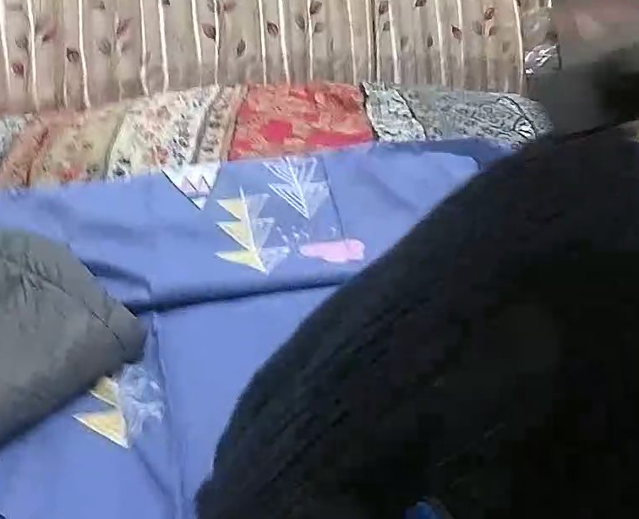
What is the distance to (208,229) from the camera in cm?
68.0

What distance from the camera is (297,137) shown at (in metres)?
0.829

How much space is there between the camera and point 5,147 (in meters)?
0.732

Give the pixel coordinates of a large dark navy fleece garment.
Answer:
(497, 384)

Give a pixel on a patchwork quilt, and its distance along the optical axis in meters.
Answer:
[201, 130], 0.791 meters

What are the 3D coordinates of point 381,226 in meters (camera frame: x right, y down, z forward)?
(0.087, -0.047, 0.720)

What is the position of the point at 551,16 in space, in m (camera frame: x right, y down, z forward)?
(0.770, -0.797, 1.423)

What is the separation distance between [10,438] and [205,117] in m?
0.586

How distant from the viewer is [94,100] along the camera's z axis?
1237mm

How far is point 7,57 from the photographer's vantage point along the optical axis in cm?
112.9

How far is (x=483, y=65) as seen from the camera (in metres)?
1.540

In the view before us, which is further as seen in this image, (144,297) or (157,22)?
(157,22)

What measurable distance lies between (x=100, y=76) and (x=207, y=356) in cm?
100.4

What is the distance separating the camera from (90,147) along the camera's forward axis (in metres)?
0.730

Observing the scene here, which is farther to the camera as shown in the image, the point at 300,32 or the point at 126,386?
the point at 300,32

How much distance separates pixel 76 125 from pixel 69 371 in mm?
479

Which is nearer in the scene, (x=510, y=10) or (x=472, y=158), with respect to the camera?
(x=472, y=158)

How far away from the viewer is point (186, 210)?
68.9 centimetres

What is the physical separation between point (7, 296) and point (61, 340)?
0.370 feet
